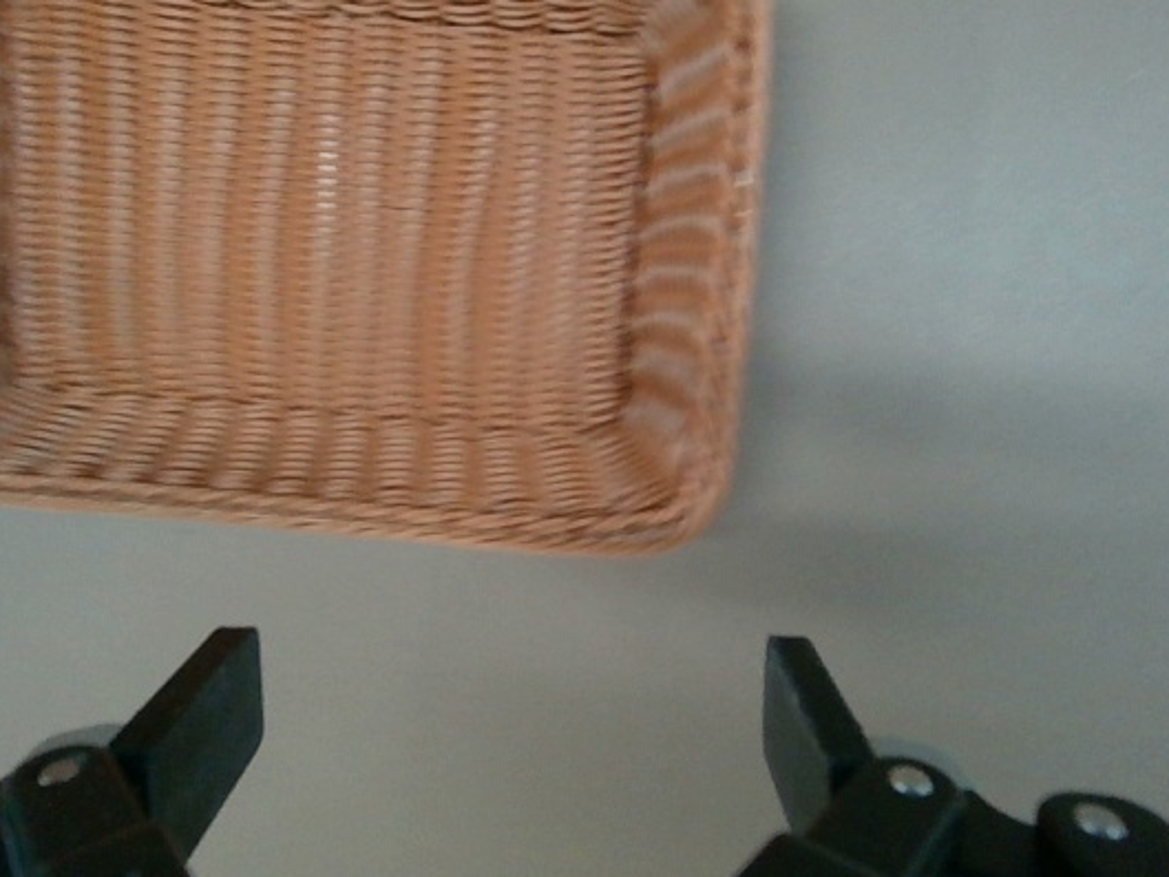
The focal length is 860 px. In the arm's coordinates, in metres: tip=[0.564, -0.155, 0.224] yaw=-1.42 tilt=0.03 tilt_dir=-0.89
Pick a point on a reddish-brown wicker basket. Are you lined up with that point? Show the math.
Reddish-brown wicker basket: at (303, 193)
Spot straight below the gripper: (530, 476)
Gap right in the image ≈ -0.096 m
Gap up in the image ≈ 0.121 m
Image right, in the arm's axes = (cos(yaw), sin(yaw)) = (cos(-1.42), sin(-1.42)) = (0.150, -0.989)
Image up, in the arm's axes = (-sin(yaw), cos(yaw)) = (0.989, 0.150)
Move = gap right * image right + gap up * image up = -0.096 * (0.150, -0.989) + 0.121 * (0.989, 0.150) = (0.105, 0.113) m
Goal = tip + move = (0.564, -0.155) + (0.105, 0.113) = (0.669, -0.042) m
Distance to move = sqrt(0.105^2 + 0.113^2) = 0.154 m
Lined up (within 0.02 m)? 0.154 >= 0.02, so no
